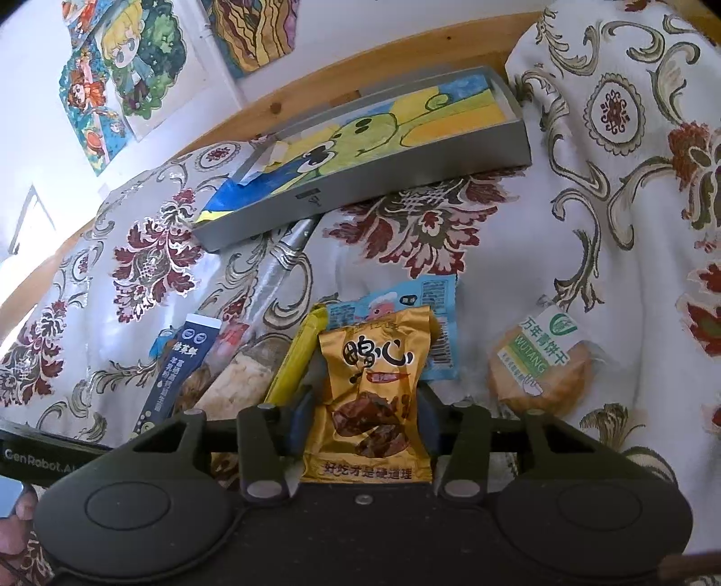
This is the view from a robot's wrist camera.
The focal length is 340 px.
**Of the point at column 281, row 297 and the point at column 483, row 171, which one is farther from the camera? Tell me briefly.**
The point at column 281, row 297 is more distant.

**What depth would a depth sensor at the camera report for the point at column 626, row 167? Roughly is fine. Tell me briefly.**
I'd say 0.16 meters.

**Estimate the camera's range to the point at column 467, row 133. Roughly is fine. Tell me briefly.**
0.20 meters.

